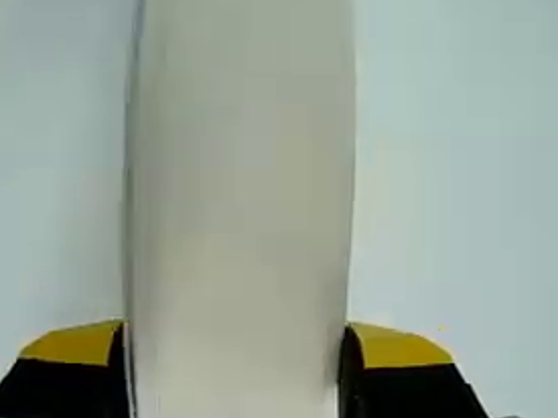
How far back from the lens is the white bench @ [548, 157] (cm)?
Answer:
19.1
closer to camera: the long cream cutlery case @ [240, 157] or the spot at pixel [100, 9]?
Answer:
long cream cutlery case @ [240, 157]
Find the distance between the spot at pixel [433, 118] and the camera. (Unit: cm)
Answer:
18.6
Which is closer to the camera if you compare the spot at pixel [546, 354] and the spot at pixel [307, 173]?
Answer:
spot at pixel [307, 173]
